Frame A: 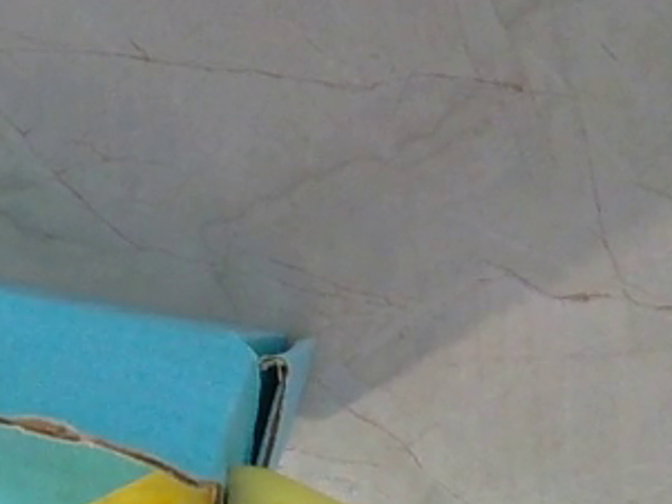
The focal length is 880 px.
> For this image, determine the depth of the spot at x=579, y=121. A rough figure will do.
23 cm
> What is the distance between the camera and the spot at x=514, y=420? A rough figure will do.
23 cm
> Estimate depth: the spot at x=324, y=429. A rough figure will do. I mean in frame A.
23 cm
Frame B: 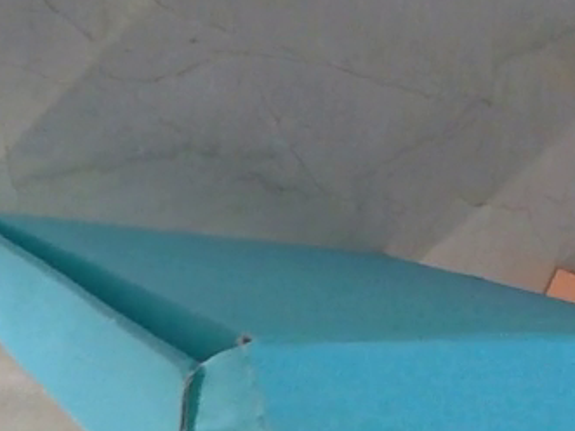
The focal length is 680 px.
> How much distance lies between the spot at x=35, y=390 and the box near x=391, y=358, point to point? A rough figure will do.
15 cm
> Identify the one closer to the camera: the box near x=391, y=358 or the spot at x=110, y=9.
The box near x=391, y=358
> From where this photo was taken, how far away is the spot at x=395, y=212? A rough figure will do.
33 cm
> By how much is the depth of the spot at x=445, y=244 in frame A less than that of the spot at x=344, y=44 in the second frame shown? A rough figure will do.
5 cm
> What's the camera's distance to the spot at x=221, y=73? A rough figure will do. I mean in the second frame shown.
24 cm
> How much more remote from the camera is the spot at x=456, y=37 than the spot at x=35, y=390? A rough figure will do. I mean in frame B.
9 cm
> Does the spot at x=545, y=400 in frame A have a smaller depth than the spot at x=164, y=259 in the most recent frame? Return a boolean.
False
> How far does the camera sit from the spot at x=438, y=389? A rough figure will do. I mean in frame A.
23 cm
